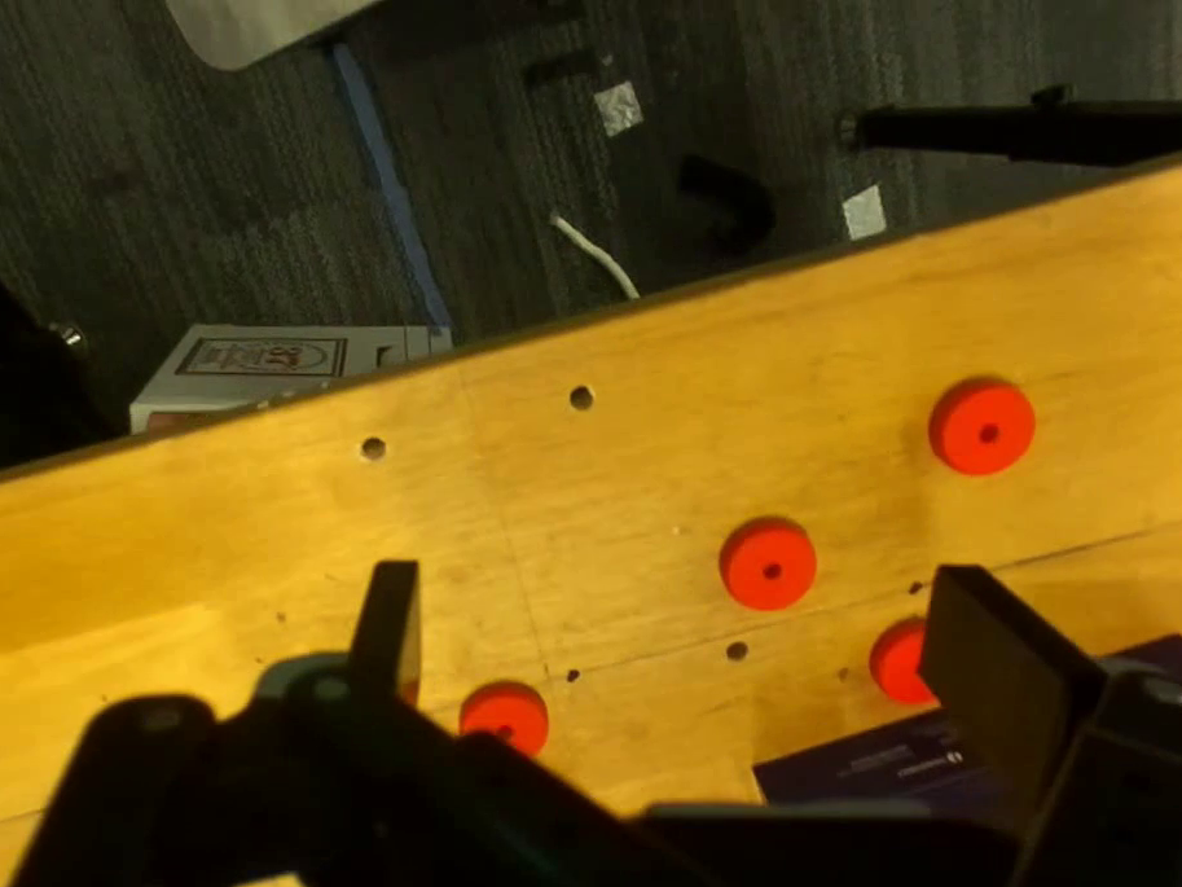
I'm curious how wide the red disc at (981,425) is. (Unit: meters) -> 0.038m
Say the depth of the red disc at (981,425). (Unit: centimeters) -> 35.5cm
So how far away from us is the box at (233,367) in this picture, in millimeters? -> 1036mm
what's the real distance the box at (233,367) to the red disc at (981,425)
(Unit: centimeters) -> 83.3cm
